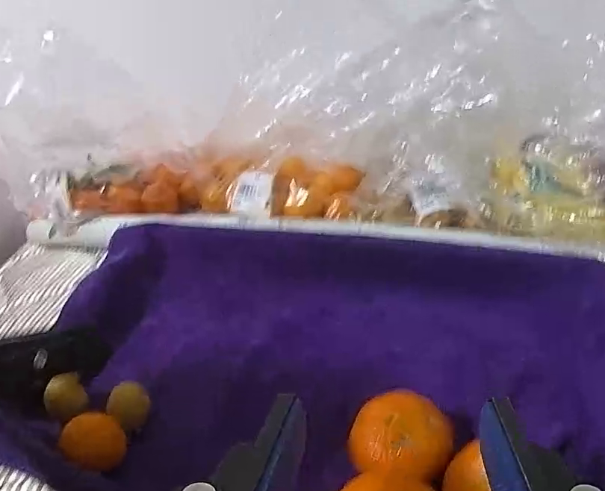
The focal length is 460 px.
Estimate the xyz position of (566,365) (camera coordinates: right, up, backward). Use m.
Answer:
(0.135, -0.061, -0.204)

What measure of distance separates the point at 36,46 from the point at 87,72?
62 mm

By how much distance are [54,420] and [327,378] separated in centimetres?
16.4

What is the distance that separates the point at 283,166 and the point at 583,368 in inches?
11.58

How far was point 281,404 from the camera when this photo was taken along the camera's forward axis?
10.7cm

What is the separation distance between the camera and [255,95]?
1.311 feet

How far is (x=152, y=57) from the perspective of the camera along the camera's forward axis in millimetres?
421

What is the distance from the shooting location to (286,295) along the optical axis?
0.995ft

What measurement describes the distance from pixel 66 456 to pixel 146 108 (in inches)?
13.84

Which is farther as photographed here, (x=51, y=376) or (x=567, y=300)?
(x=567, y=300)

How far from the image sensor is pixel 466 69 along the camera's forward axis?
331 mm

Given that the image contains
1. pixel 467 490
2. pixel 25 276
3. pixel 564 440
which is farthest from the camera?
pixel 25 276

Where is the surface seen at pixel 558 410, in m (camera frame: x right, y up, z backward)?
(0.118, -0.077, -0.181)

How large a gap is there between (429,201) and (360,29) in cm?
16.2

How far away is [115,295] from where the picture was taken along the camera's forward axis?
0.307 metres

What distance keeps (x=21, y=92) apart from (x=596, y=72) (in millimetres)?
473

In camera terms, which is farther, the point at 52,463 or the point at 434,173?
the point at 434,173

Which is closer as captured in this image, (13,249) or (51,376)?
(51,376)

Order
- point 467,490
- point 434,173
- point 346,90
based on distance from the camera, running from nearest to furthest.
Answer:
point 467,490
point 434,173
point 346,90

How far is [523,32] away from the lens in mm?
314

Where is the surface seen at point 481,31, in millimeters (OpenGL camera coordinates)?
(140, 183, -334)

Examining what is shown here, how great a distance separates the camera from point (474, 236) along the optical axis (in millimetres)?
280

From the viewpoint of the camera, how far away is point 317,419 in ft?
0.701
